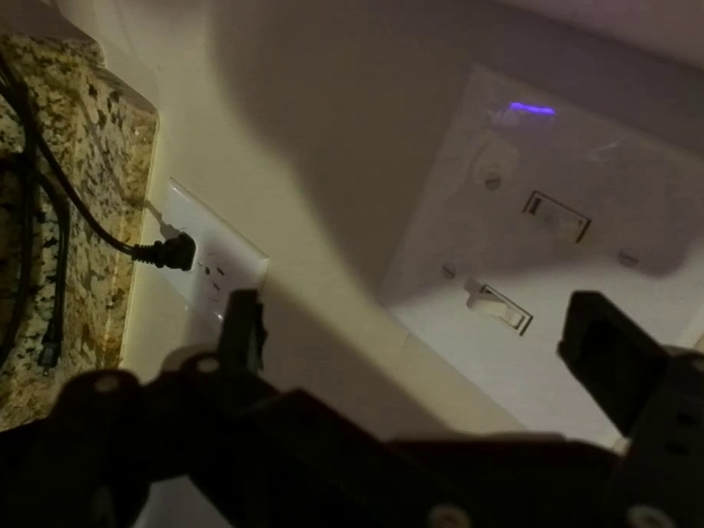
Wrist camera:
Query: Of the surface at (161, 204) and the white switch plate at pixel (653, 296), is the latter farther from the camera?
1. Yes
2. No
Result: 2
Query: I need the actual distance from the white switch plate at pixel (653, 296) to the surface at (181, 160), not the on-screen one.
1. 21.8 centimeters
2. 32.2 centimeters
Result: 2
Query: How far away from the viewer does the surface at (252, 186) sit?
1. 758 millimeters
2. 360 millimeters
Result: 2
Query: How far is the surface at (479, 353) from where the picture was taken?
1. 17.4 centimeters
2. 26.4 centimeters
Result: 2
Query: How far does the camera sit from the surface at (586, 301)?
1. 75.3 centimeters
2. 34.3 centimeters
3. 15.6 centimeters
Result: 3
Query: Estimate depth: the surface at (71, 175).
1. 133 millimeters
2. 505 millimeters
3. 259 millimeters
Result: 2
